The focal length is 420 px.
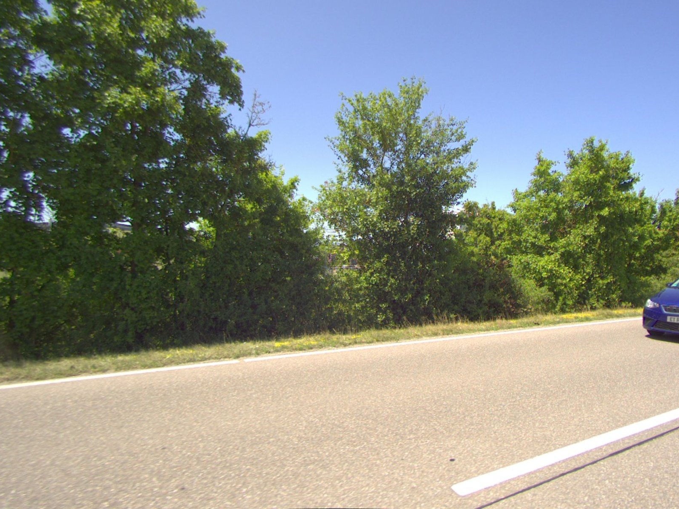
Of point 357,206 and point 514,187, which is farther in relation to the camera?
point 514,187

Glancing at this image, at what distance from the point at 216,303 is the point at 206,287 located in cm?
40

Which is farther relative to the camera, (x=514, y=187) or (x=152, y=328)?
(x=514, y=187)

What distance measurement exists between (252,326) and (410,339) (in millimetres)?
3366

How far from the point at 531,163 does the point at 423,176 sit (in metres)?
7.92

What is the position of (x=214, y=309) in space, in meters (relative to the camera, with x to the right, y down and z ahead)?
(-2.46, 1.04, 8.20)

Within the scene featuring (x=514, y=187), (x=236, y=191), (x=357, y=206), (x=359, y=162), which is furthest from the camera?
(x=514, y=187)

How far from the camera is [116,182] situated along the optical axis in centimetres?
711

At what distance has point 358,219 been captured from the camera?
1004 cm

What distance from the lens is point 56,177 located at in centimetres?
670

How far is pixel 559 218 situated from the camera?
1543cm

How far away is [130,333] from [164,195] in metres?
2.49

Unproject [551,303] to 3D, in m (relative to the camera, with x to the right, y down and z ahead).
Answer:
(7.05, 1.58, 13.86)

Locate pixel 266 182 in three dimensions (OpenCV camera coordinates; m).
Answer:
(-1.67, -1.58, 9.54)

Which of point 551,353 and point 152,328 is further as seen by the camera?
point 152,328

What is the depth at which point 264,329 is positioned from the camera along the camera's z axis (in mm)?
8881

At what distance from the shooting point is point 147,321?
769 cm

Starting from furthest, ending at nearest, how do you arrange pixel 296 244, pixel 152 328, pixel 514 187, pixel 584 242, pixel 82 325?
1. pixel 514 187
2. pixel 584 242
3. pixel 296 244
4. pixel 152 328
5. pixel 82 325

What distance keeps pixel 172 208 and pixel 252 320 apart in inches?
107

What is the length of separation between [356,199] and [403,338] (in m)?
3.73

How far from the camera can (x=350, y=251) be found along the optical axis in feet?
34.6

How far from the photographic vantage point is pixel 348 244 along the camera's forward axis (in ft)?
35.1

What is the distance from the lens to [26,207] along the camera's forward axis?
7.18 m
